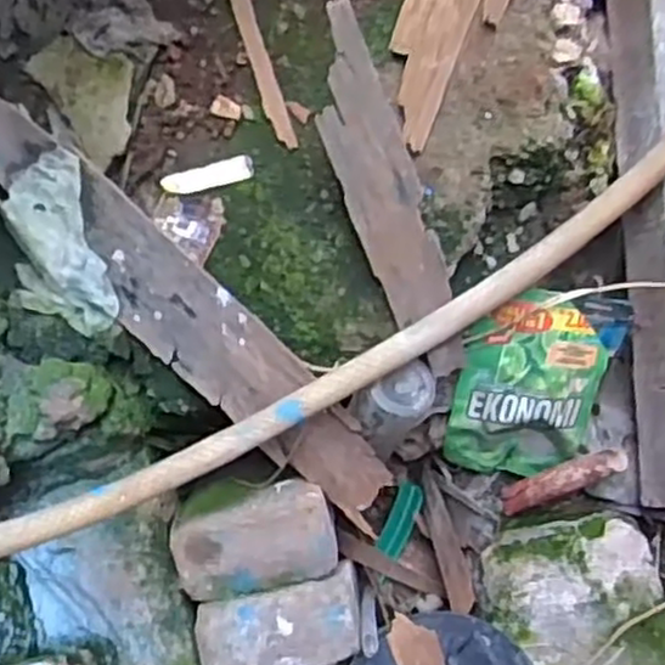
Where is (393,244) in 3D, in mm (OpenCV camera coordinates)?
(38, -53, 544)

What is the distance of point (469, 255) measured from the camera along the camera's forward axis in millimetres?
572

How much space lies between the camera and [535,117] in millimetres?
548

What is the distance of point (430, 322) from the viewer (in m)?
0.549

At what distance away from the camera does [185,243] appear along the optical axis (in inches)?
22.42

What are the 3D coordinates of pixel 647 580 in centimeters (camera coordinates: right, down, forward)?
(20.9, 16.4, 55.3)

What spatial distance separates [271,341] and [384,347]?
7.4 cm

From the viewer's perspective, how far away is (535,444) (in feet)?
2.069

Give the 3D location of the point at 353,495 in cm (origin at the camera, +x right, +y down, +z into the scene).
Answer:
(1.4, 11.5, 59.2)

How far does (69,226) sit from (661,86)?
0.389 meters

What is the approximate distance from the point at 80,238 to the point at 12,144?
0.071 metres

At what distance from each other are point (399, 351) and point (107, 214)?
0.206 m

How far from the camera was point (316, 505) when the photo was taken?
1.826 feet

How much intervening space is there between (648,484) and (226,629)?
0.990 feet

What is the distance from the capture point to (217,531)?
0.555m

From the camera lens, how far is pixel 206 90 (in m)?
0.579

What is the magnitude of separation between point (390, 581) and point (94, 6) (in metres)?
0.465

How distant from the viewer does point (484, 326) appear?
22.79 inches
